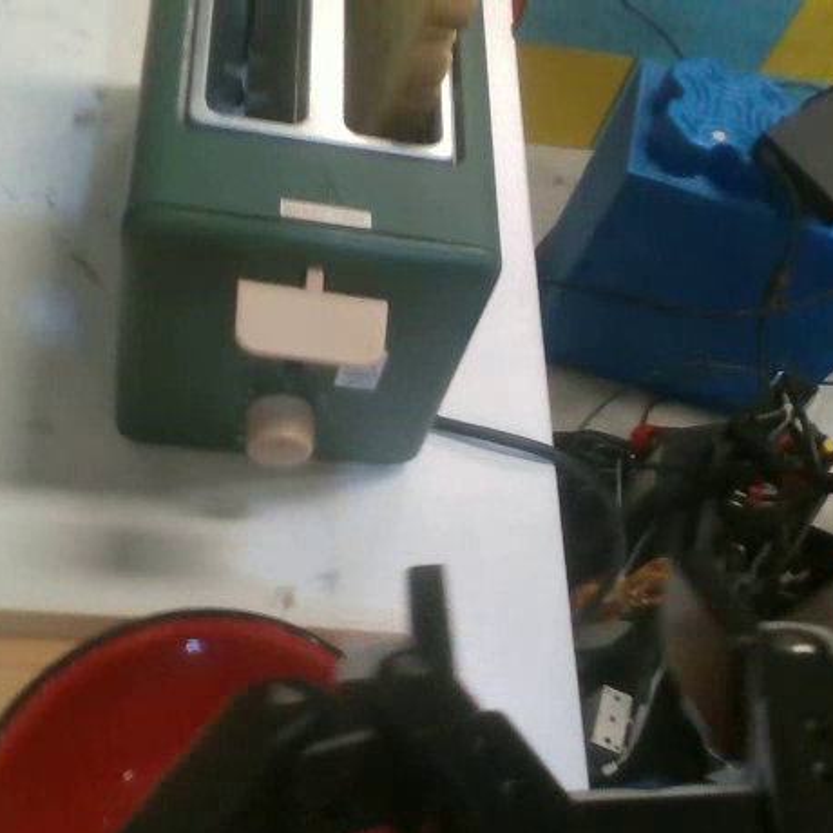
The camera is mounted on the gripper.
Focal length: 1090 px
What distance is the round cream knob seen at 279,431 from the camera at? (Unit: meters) About 0.431 m.
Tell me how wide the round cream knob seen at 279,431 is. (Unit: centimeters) About 2.8 cm.
